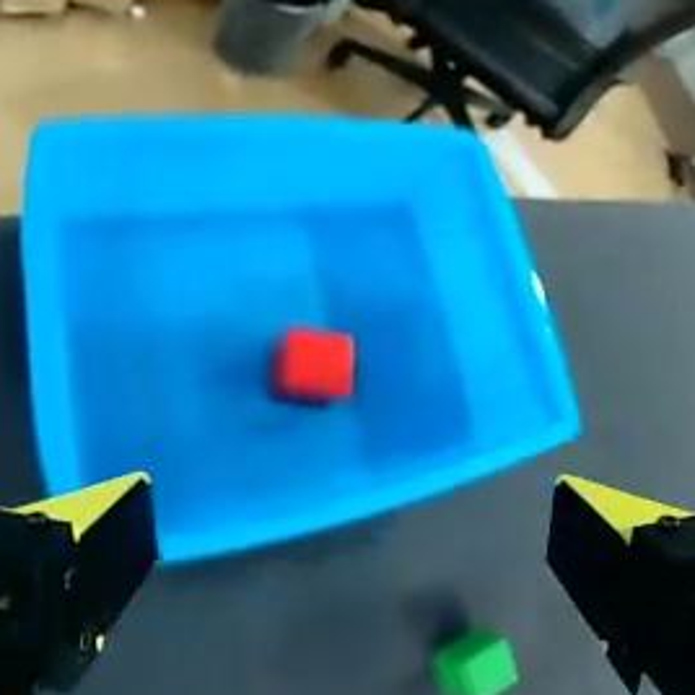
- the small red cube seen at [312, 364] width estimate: 0.037 m
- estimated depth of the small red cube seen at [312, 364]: 0.240 m
